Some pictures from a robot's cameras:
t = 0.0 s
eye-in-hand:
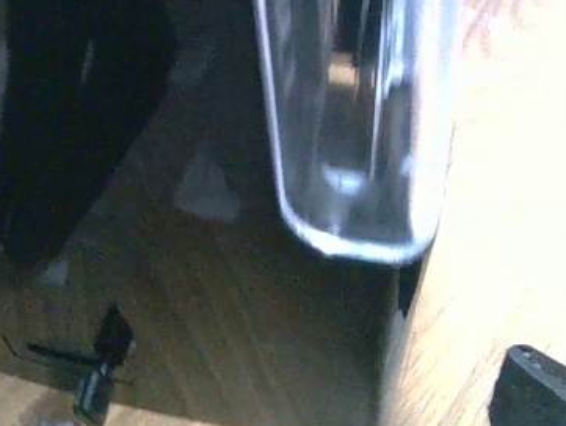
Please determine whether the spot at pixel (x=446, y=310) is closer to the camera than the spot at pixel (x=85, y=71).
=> No
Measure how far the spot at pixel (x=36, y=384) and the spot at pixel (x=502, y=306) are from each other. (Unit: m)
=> 0.101 meters
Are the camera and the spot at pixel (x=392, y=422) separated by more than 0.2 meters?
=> No
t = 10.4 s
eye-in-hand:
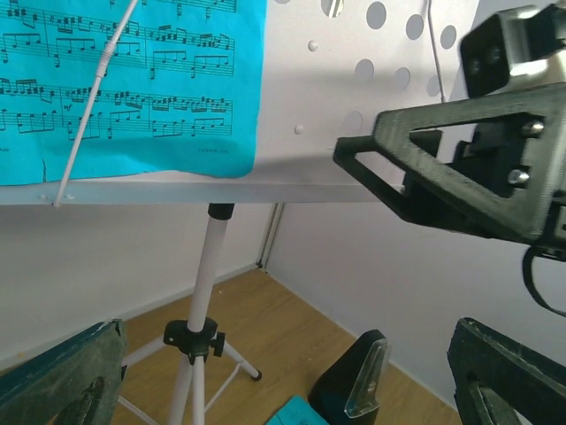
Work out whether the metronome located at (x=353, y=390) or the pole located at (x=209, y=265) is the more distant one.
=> The metronome
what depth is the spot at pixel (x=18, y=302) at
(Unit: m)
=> 0.559 meters
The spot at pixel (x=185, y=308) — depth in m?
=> 0.800 meters
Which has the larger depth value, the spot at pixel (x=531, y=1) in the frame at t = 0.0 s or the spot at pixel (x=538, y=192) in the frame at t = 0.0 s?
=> The spot at pixel (x=531, y=1) in the frame at t = 0.0 s
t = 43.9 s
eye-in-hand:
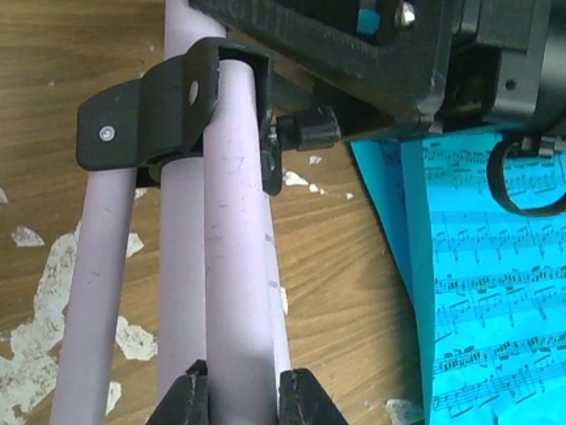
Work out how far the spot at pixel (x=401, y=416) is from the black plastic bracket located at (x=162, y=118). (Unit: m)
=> 0.196 meters
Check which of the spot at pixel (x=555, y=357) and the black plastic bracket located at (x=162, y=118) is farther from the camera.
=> The spot at pixel (x=555, y=357)
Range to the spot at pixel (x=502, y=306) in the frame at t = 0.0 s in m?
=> 0.142 meters
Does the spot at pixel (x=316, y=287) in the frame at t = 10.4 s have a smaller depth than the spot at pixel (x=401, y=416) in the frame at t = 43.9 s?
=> No
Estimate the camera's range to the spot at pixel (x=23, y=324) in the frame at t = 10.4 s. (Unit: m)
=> 0.583 meters
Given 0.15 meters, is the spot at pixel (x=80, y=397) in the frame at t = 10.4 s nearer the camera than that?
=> Yes
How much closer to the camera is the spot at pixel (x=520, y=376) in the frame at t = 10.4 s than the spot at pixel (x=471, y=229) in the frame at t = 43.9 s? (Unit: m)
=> 0.250 meters
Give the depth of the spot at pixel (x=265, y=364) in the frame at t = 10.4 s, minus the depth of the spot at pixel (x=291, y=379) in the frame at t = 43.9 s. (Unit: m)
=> 0.639 meters
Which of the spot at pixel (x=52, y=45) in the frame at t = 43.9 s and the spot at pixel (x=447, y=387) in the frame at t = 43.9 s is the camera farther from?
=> The spot at pixel (x=447, y=387) in the frame at t = 43.9 s
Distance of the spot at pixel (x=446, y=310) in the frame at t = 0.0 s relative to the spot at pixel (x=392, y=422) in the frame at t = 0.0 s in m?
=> 0.028 meters
